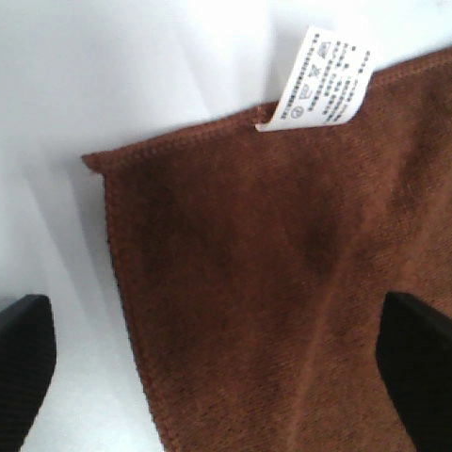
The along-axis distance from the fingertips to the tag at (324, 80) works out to 3.1 centimetres.
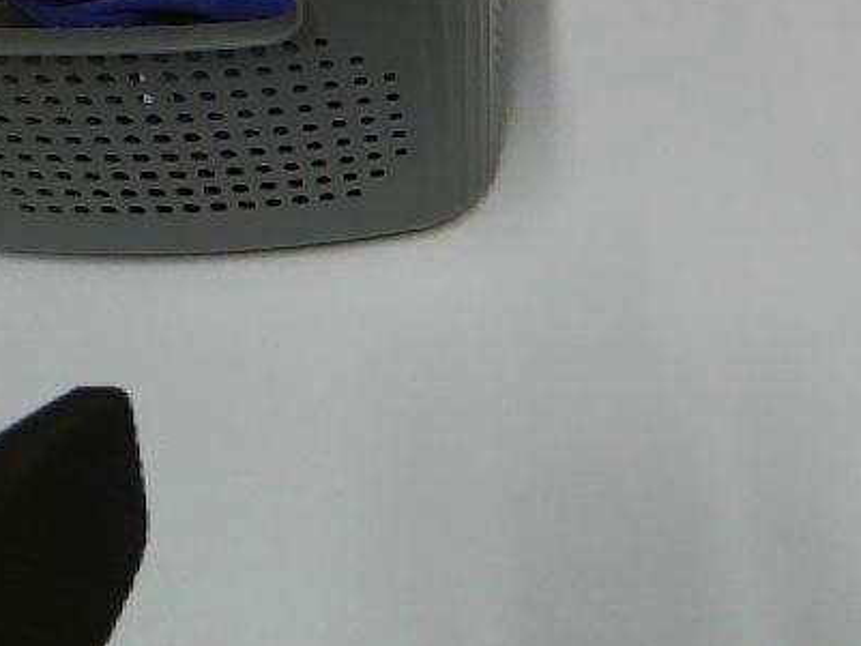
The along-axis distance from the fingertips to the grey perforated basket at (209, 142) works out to 26.5 centimetres.
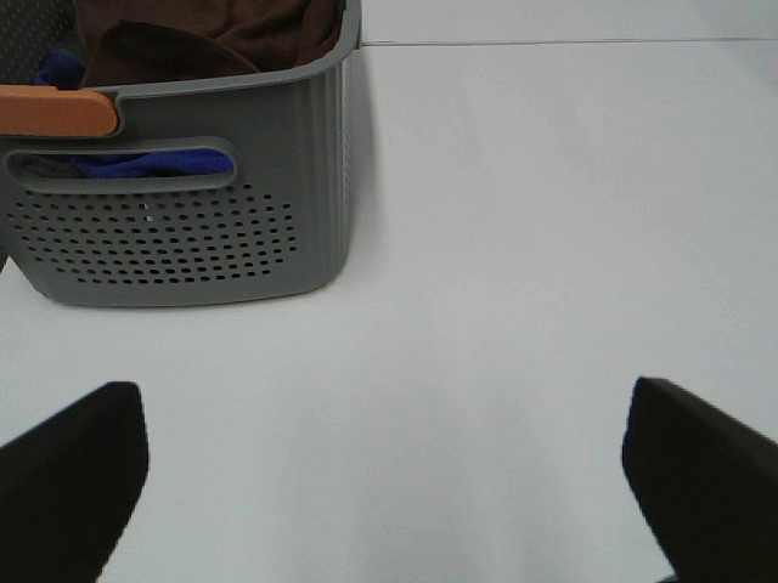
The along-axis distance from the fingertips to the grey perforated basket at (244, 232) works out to 26.8 centimetres.
